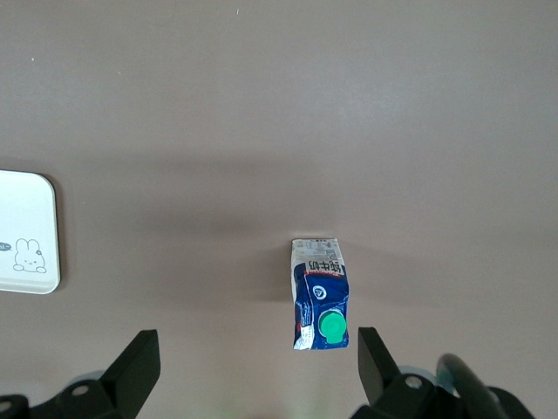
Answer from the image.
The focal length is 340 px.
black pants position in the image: no black pants visible
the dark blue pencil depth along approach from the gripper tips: not in this picture
